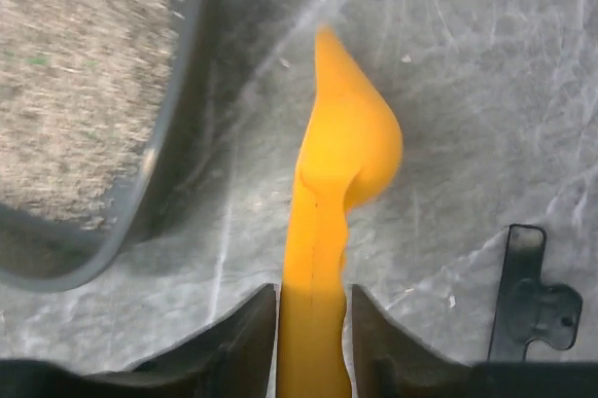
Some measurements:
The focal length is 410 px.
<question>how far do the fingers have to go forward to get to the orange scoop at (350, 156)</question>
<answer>58 mm</answer>
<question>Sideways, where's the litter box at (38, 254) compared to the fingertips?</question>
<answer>183 mm to the left</answer>
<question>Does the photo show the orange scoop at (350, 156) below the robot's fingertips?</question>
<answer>no</answer>
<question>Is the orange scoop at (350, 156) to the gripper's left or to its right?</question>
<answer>right</answer>
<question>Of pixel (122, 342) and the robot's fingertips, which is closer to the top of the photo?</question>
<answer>the robot's fingertips</answer>
